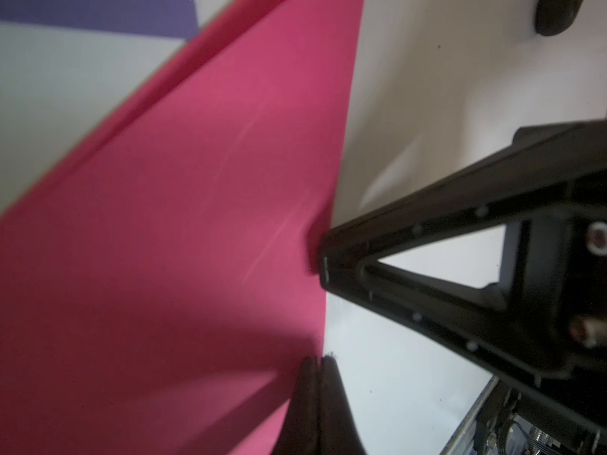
the paper seen at column 152, row 237 to the surface at column 368, row 83 dist ... 3.0 in
the surface at column 548, row 36 compared to the paper seen at column 152, row 237, nearer ... the paper seen at column 152, row 237
lens-to-surface at column 290, row 232 distance ... 3.2 in
depth to the surface at column 469, row 74 ... 4.5 in
